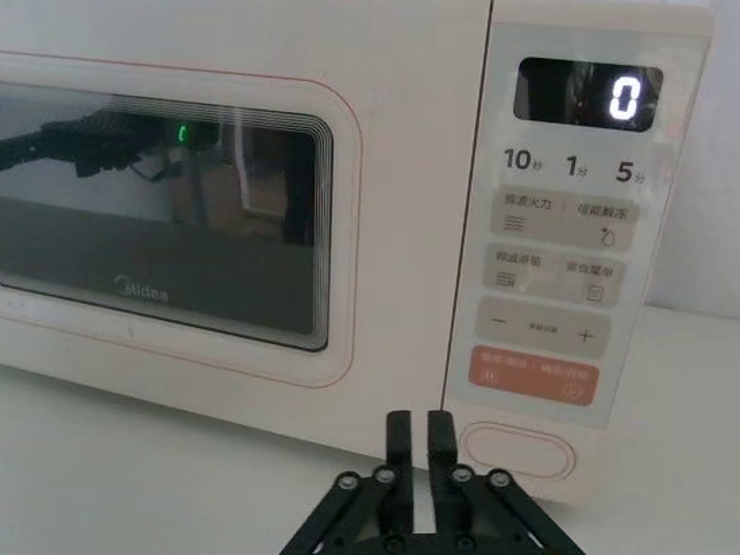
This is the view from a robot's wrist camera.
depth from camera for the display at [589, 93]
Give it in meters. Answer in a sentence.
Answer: The z-distance from the camera to the display at [589, 93] is 0.202 m.
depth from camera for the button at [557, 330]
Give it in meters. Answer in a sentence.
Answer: The z-distance from the camera to the button at [557, 330] is 0.238 m.
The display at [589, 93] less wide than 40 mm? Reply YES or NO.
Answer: YES
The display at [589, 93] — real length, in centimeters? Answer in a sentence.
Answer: The overall length of the display at [589, 93] works out to 5.2 cm.
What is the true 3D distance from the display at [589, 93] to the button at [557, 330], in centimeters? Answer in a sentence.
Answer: The Euclidean distance from the display at [589, 93] to the button at [557, 330] measures 10.3 cm.
